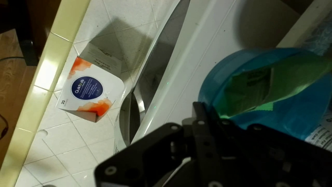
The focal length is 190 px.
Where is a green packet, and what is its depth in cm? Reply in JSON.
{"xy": [262, 85], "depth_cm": 14.9}
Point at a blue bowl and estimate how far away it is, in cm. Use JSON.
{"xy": [293, 114], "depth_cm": 19.4}
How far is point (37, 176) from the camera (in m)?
0.67
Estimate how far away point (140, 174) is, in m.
0.09
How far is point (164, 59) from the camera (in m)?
0.53
